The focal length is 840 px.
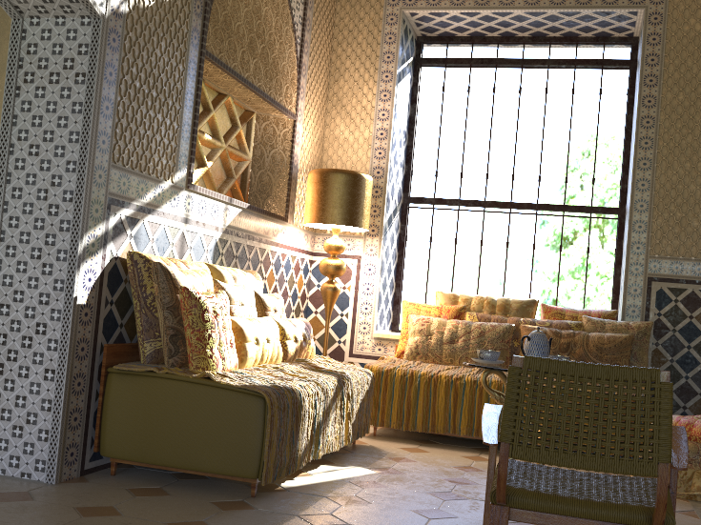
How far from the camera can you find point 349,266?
33.7 feet

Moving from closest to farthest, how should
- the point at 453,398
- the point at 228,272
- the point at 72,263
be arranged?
1. the point at 72,263
2. the point at 228,272
3. the point at 453,398

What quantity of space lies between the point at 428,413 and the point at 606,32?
5.34m

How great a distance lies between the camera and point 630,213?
9.45m

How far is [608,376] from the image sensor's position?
10.8 ft

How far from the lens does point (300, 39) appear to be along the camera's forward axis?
944 centimetres

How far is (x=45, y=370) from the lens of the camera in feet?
18.3

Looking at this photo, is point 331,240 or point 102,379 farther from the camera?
point 331,240

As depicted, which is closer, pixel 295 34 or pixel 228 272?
pixel 228 272

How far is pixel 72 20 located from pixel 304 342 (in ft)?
11.4

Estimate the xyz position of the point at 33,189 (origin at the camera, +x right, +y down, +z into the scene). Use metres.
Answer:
(-2.13, -0.49, 5.69)

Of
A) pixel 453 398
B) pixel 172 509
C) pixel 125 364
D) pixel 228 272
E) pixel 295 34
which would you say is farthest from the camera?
pixel 295 34

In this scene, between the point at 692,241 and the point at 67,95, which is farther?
the point at 692,241

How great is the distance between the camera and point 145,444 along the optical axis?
574cm

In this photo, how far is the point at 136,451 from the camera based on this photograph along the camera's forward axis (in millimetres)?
5762

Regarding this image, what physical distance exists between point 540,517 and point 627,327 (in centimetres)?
591

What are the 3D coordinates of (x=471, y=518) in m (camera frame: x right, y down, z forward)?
(0.80, 1.70, 5.59)

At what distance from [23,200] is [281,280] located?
402 centimetres

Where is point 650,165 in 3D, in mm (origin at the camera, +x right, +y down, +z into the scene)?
(3356, -1086, 9432)

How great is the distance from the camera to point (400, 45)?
10335 mm

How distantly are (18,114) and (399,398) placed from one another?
4659 mm

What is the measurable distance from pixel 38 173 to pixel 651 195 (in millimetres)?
6604

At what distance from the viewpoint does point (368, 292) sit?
33.4 ft
